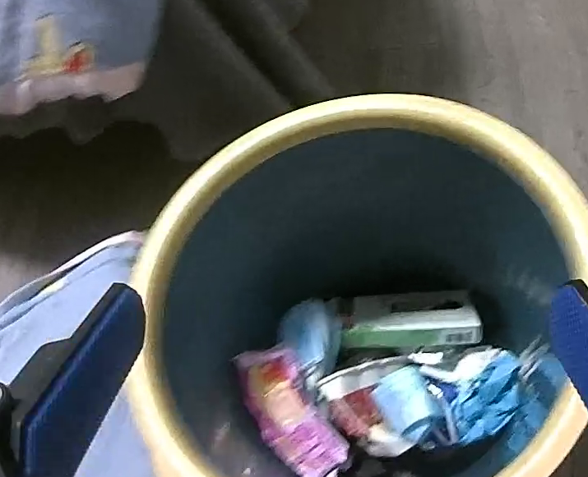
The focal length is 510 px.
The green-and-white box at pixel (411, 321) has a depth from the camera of 16.1 inches.
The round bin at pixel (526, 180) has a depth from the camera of 9.7 inches.
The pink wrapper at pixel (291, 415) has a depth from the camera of 13.7 inches.
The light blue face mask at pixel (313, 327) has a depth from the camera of 15.2 inches.
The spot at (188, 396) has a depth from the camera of 11.2 inches.
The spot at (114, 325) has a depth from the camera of 4.0 inches.
